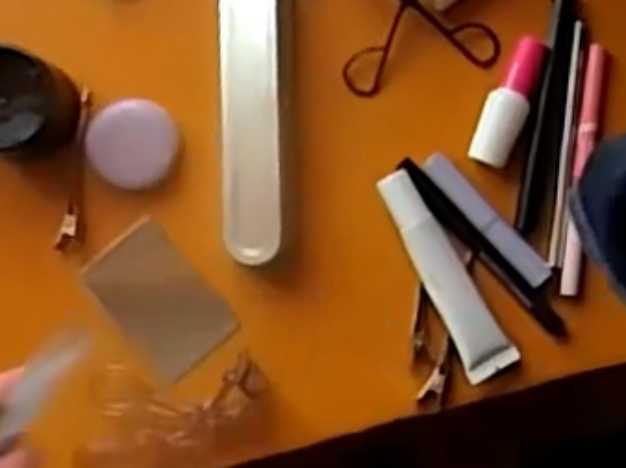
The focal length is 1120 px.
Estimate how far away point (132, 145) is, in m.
0.576
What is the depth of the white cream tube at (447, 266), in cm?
58.3
